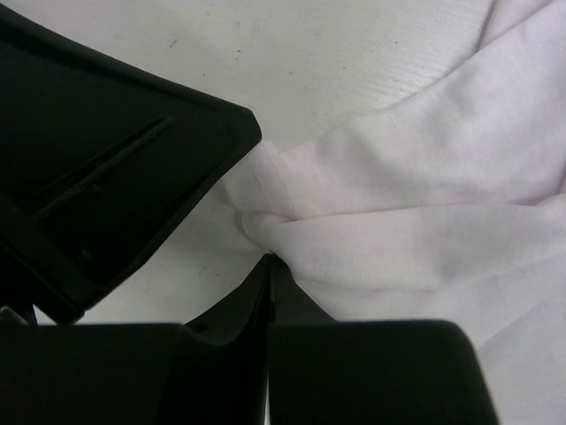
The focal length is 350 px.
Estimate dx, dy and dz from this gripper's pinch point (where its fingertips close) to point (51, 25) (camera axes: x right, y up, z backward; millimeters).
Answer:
(-100, 105, -5)

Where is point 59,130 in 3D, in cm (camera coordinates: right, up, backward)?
(-5.4, 2.0, -8.3)

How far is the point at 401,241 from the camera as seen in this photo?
136 millimetres

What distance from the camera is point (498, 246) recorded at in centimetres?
13.0

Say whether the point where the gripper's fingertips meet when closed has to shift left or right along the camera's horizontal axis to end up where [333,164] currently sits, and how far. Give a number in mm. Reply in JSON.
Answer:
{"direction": "right", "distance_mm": 25}

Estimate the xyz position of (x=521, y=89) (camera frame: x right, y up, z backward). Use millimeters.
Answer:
(86, 46, -125)

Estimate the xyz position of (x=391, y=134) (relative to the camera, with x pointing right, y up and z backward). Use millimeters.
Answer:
(41, 31, -134)

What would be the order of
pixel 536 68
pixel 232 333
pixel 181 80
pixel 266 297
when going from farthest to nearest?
1. pixel 181 80
2. pixel 536 68
3. pixel 266 297
4. pixel 232 333

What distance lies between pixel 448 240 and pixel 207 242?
0.330ft

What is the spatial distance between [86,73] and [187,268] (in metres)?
0.095

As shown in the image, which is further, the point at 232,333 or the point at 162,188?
the point at 162,188

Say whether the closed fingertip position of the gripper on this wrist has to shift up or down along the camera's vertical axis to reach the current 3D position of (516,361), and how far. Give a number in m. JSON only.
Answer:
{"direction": "down", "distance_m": 0.041}

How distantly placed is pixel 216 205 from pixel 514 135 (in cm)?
12.1

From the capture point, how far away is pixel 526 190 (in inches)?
5.16

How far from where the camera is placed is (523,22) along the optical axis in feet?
0.401

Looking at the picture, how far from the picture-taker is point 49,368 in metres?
0.031

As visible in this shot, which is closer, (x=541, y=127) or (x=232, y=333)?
(x=232, y=333)

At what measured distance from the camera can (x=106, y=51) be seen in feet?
0.498

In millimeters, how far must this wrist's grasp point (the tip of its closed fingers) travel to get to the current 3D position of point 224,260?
23

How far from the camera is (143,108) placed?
96 millimetres

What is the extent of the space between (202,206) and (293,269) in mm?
50

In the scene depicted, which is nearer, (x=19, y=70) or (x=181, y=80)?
(x=19, y=70)

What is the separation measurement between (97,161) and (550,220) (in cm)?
15.0

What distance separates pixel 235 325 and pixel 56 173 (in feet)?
0.183

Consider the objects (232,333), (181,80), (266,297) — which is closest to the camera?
(232,333)

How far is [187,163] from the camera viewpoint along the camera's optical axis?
0.346 feet

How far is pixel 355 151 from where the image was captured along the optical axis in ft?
0.450
